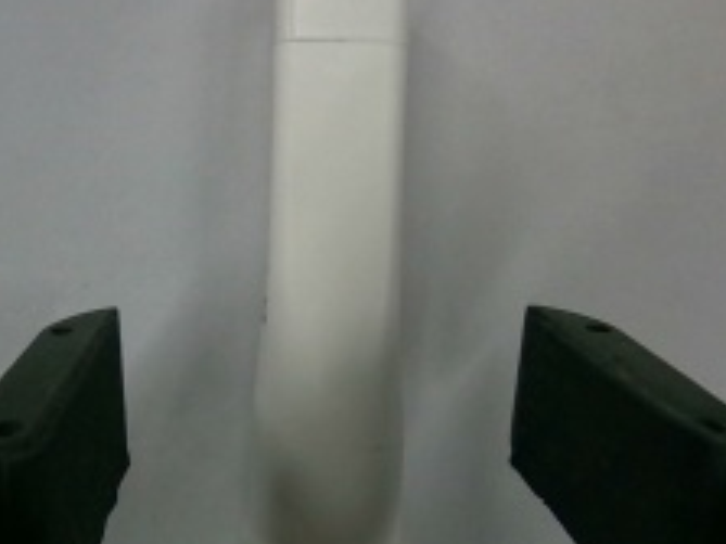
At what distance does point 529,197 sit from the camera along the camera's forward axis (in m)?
0.137

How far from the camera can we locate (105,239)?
12.9cm

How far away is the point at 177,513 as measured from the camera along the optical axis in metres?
0.132

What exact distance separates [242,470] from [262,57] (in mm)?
78

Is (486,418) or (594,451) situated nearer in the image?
(594,451)

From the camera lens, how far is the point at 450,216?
0.136 metres

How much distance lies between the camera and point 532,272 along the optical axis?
0.138 m

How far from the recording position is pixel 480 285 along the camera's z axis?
0.137 metres

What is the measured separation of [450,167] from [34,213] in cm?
7.9

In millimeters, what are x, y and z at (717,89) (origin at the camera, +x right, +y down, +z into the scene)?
(64, -33, 140)

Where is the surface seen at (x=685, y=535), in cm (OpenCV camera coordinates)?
(3.2, 2.6, 7.3)

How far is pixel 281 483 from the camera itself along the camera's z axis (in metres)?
0.112

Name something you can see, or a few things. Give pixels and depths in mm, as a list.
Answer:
- white tube (333, 265): 113 mm

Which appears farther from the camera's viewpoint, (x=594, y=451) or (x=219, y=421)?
(x=219, y=421)

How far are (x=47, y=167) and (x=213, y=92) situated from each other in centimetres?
3.4

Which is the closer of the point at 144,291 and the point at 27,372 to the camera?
the point at 27,372

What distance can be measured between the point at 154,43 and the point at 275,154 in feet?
0.119

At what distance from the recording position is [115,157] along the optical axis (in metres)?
0.129
